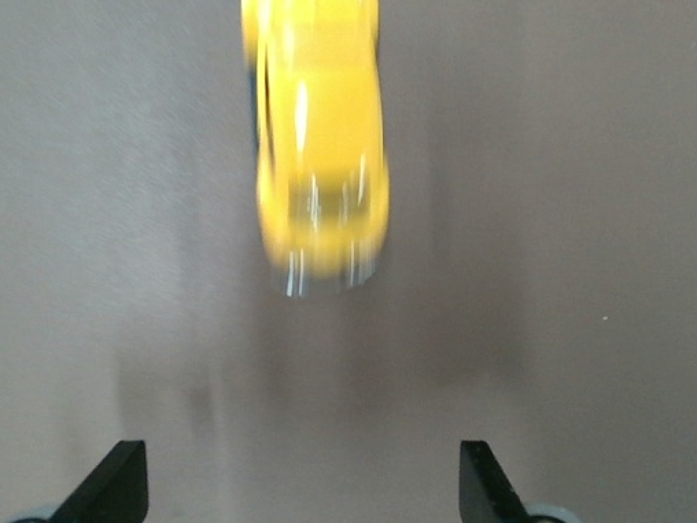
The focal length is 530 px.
> Check the distance from my fingertips to the yellow beetle car at pixel <310, 2>.
a. 13 cm b. 9 cm
a. 13 cm
